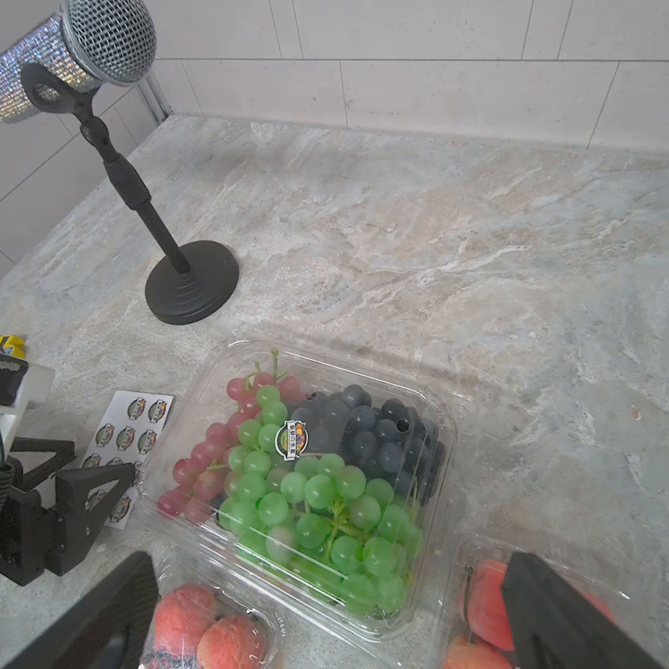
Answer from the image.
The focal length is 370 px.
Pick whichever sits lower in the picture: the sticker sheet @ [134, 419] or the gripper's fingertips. the gripper's fingertips
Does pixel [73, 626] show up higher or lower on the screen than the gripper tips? lower
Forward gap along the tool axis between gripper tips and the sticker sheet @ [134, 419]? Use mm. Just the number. 249
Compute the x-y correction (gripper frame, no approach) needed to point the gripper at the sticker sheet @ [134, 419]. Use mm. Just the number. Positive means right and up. [-199, -136]
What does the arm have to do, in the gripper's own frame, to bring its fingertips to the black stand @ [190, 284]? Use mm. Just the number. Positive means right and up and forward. [-165, -39, 363]
